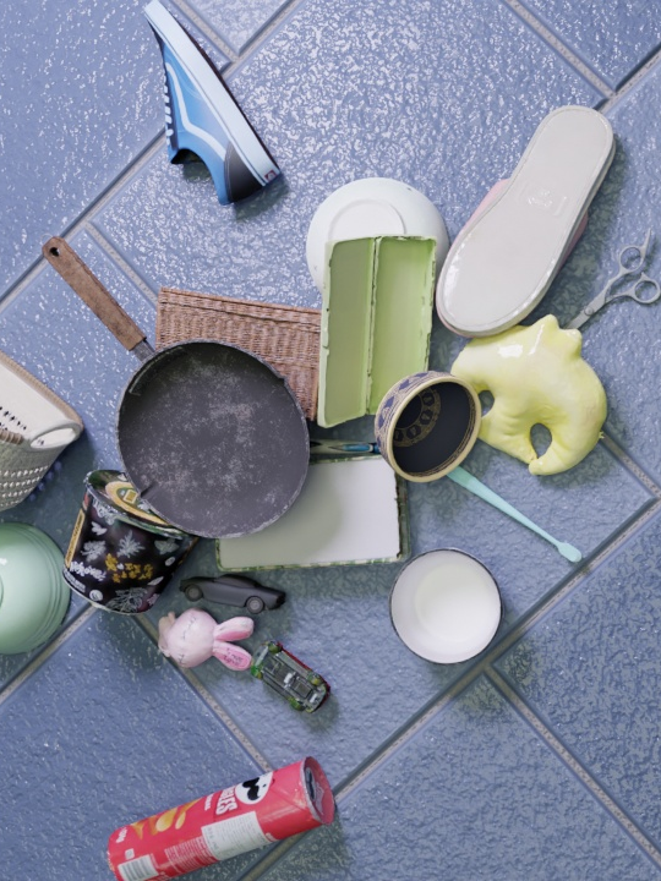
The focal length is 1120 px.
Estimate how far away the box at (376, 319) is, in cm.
112.2
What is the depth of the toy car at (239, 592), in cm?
119.6
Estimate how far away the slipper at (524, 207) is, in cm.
114.6
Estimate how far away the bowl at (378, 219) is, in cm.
117.2
